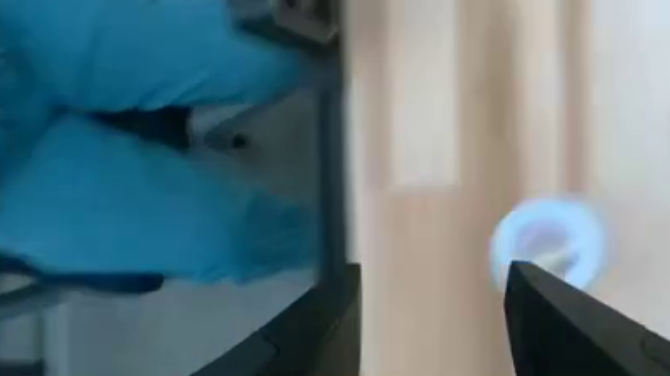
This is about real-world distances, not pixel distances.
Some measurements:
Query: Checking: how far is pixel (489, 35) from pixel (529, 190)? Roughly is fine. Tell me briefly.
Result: Just about 7 centimeters.
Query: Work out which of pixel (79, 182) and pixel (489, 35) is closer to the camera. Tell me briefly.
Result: Closer: pixel (489, 35)
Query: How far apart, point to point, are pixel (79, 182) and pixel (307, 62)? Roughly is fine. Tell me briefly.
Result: Roughly 46 centimeters.
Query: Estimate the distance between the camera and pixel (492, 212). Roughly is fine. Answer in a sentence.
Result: The camera is 23 centimeters from pixel (492, 212).
